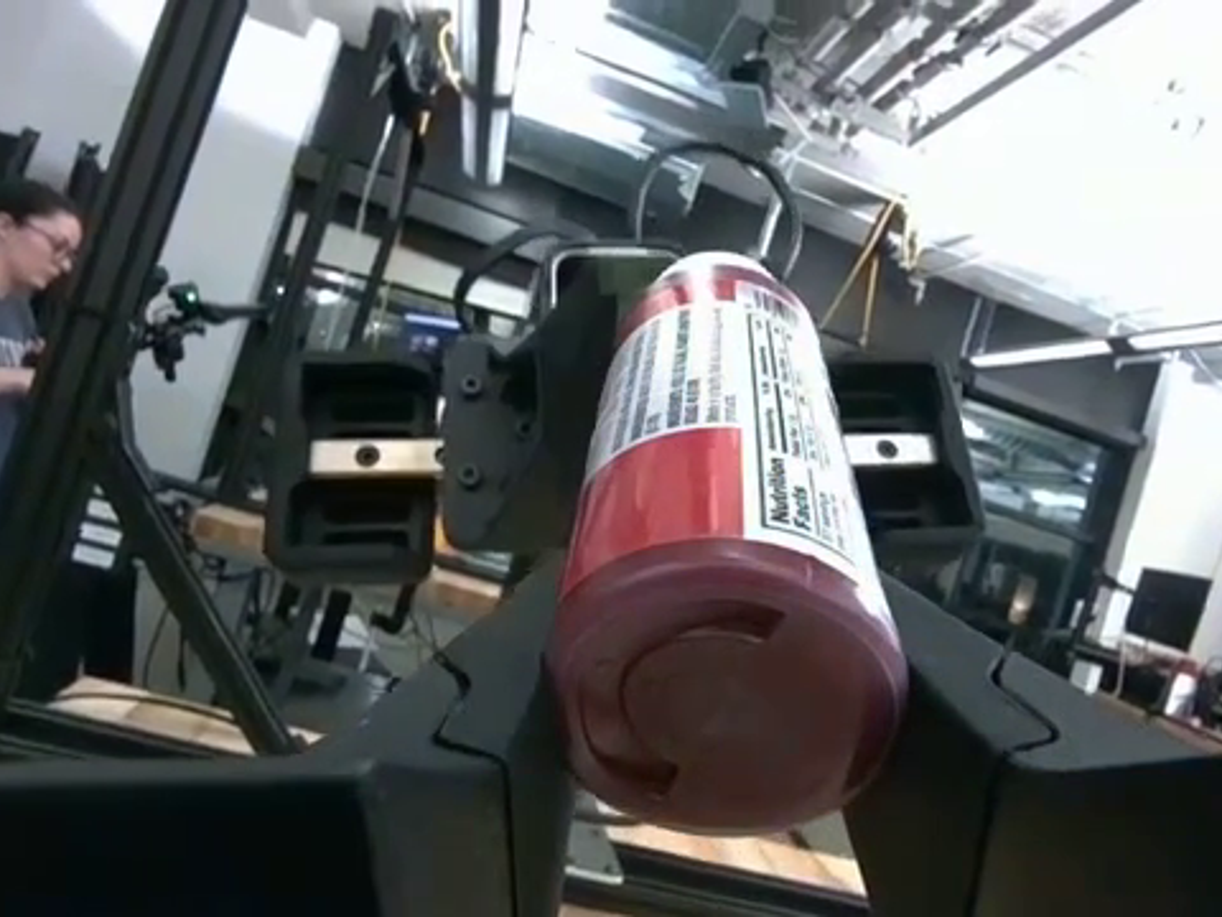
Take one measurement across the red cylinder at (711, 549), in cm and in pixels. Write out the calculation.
Real span ≈ 3.2 cm
Edges: (561, 589), (859, 510)
Span in the image = sqrt((859 - 561)^2 + (589 - 510)^2) = 308 px
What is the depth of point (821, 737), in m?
0.077
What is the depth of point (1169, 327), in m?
4.001
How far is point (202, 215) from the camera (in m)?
3.508
